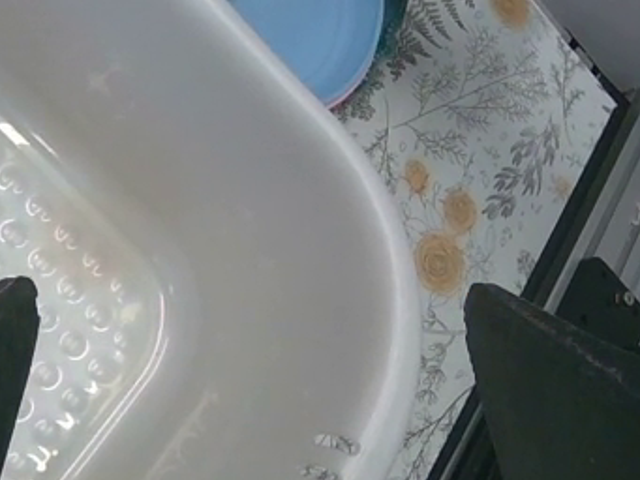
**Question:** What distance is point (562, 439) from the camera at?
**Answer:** In this image, the depth of point (562, 439) is roughly 10.9 cm.

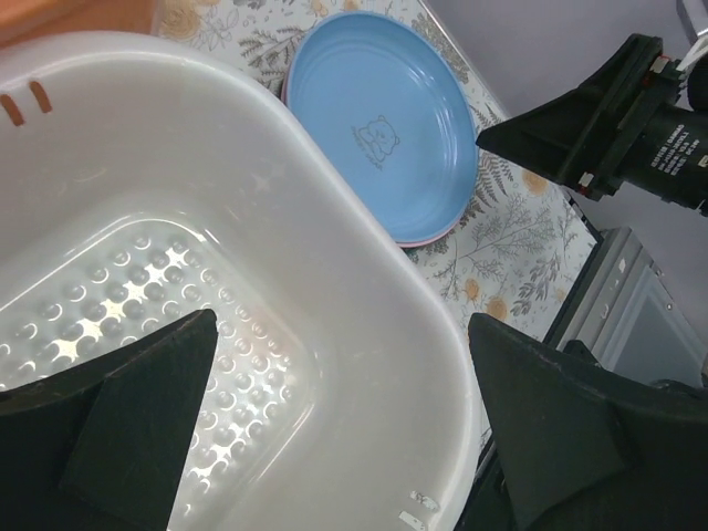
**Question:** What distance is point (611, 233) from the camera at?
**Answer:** In this image, the depth of point (611, 233) is roughly 57.7 cm.

